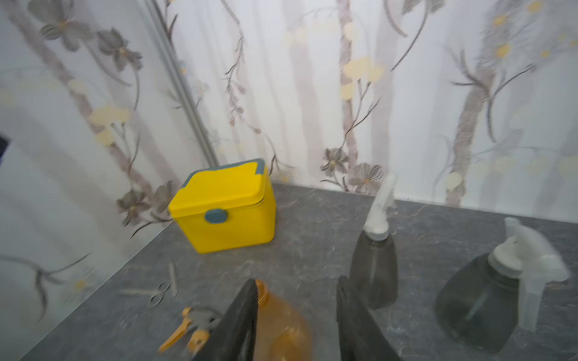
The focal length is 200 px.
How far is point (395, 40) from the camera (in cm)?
41.6
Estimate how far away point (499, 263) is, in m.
0.233
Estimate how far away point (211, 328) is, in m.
0.379
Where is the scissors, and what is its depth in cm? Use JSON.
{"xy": [155, 294], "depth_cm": 46.2}
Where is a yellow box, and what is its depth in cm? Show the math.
Position in the image: (223, 207)
Opposite edges: (214, 168), (230, 248)
Span in pixels = √((230 − 214)² + (248 − 168)²) = 82 px
Actual span ≈ 19.8 cm
Depth = focal length × actual span ÷ span in pixels = 200 × 19.8 ÷ 82 = 48.3 cm
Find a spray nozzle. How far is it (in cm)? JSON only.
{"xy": [376, 227], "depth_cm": 28.8}
